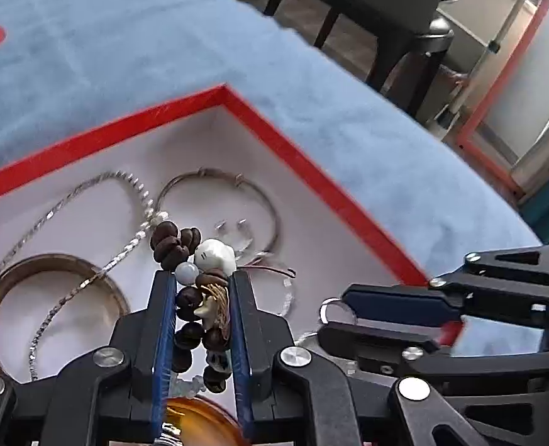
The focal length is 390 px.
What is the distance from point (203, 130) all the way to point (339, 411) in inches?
8.00

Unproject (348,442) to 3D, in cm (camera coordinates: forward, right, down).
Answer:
(6.0, 1.5, 3.9)

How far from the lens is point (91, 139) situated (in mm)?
179

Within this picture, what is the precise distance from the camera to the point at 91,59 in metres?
0.254

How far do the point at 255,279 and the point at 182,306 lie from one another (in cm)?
9.4

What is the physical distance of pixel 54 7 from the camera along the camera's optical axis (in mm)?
285

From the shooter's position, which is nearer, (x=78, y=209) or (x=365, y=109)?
(x=78, y=209)

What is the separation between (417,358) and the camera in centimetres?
12.5

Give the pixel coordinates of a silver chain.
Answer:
[28, 235]

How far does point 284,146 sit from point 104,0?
268mm

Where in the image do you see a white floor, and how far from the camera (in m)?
(331, 247), 0.230 m

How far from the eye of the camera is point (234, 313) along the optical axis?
10.3cm

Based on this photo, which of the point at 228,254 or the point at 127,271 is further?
the point at 127,271

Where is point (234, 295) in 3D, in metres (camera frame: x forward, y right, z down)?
(0.109, -0.011, 0.021)

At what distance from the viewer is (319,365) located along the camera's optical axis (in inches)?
3.19

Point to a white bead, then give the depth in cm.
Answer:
(216, 257), 12.3 cm

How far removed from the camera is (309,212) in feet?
0.761

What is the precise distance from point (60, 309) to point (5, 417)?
0.380 feet

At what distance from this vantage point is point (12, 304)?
0.149 m

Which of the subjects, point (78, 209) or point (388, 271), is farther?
point (388, 271)
